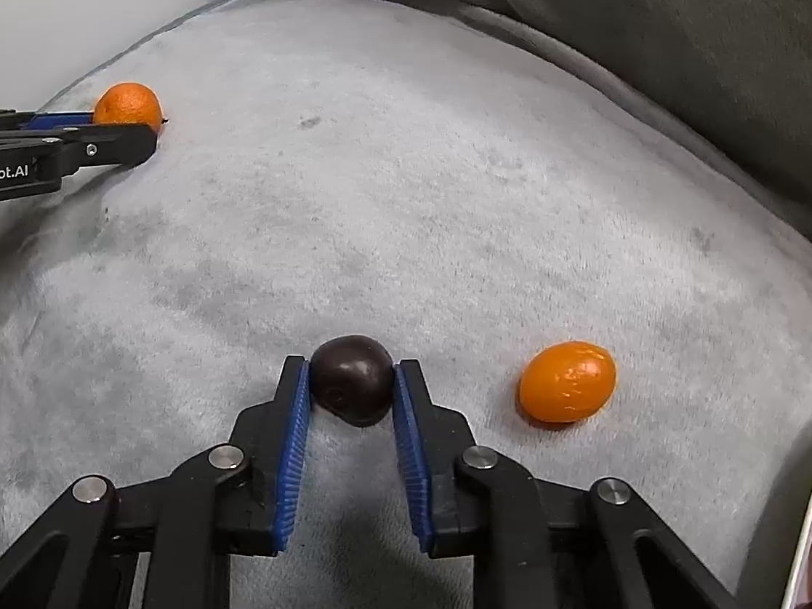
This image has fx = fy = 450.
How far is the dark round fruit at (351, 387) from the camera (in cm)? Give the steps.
Actual size ~ 2.5 cm
Edge pixels: (351, 335), (351, 425)
Size in the image = 425 - 335 = 90 px
Depth = focal length * actual size / size in the image = 450 * 2.5 / 90 = 12.5 cm
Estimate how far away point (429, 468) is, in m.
0.076
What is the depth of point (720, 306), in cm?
12.8
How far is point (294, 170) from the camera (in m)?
0.184
